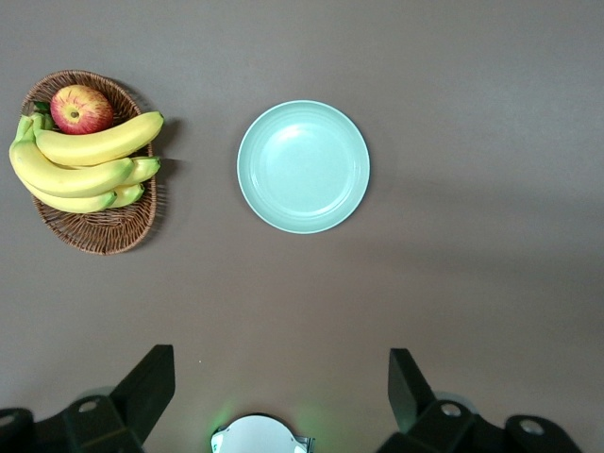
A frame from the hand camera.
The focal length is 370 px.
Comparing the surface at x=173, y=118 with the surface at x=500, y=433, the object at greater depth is the surface at x=173, y=118.
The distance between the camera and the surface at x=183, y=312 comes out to 65.3 centimetres.
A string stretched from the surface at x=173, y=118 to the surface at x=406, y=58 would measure 35.8 centimetres.
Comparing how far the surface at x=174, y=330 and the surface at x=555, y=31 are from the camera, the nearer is the surface at x=555, y=31.
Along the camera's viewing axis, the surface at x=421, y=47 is 51.5 centimetres out.
